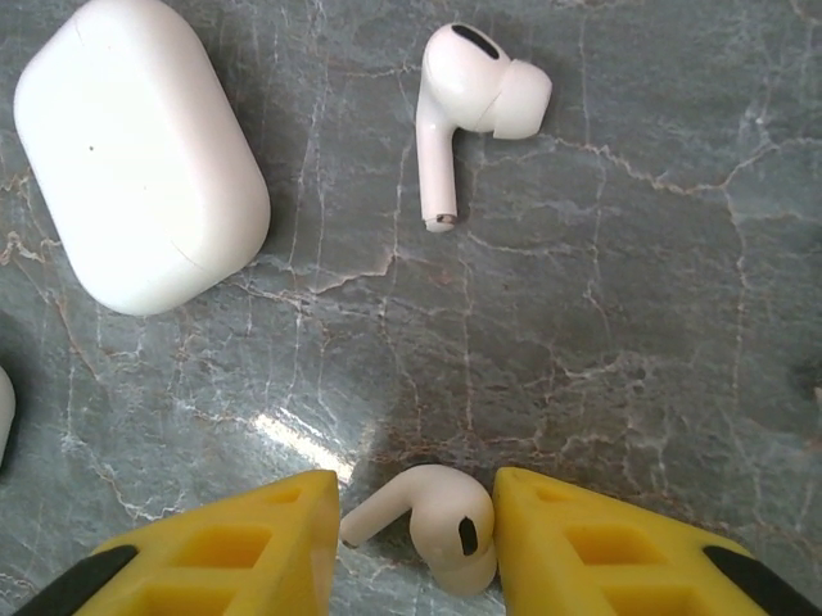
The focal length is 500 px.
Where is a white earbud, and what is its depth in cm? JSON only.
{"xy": [445, 519], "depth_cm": 8.3}
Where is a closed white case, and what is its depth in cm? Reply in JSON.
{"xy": [134, 154], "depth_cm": 9.2}
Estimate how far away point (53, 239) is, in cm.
12.5
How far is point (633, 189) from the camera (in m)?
0.084
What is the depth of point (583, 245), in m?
0.087
